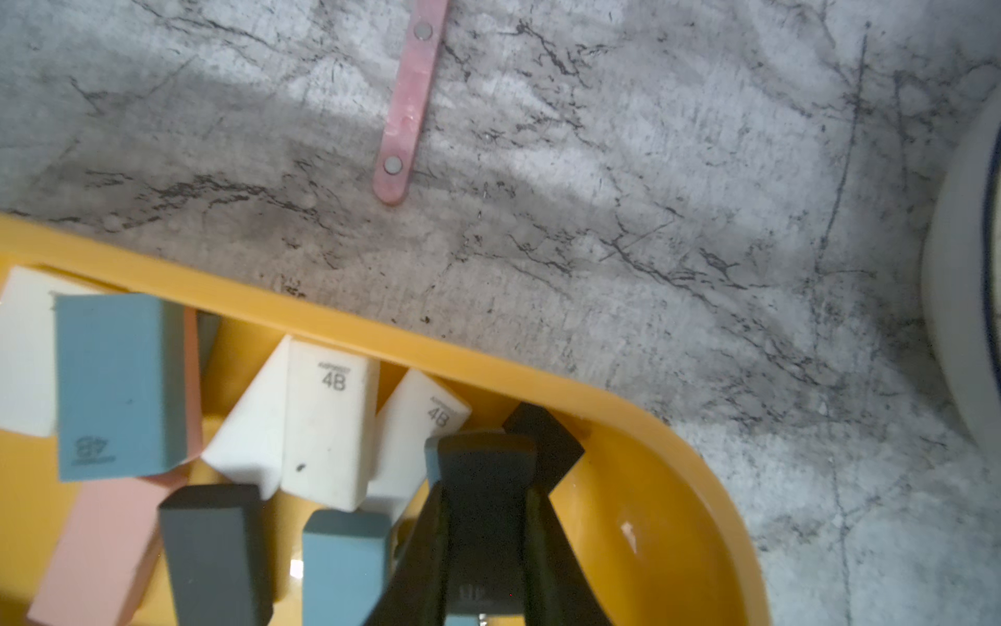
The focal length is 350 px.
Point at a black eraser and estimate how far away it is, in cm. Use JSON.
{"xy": [533, 422], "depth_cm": 11.6}
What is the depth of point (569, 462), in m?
0.12
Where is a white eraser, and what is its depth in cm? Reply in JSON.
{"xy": [331, 379], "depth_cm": 9.5}
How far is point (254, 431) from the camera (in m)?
0.11
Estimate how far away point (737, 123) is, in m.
0.14
